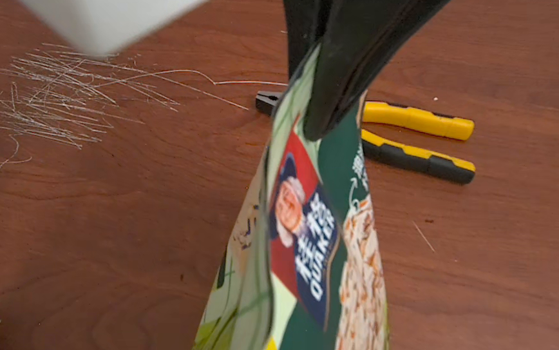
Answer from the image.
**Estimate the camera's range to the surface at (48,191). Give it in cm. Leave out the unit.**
32.5

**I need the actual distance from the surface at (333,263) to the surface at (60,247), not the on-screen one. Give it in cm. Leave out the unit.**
24.3

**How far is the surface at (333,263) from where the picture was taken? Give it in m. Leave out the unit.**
0.134

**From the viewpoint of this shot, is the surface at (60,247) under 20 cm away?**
No.

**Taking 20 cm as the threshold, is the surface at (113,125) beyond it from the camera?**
Yes.

